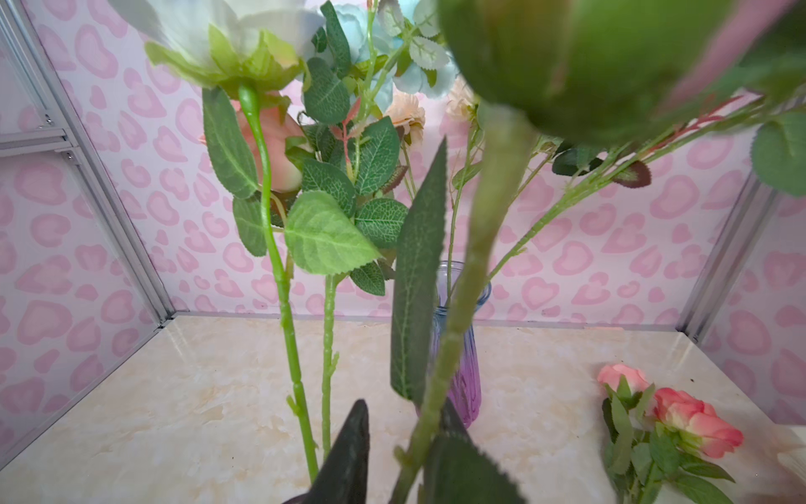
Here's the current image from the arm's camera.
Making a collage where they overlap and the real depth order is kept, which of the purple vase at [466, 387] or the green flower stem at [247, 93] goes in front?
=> the green flower stem
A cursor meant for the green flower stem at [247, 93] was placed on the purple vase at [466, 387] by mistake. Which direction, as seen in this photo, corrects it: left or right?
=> left
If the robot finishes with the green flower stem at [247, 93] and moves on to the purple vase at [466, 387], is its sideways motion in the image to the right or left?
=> right
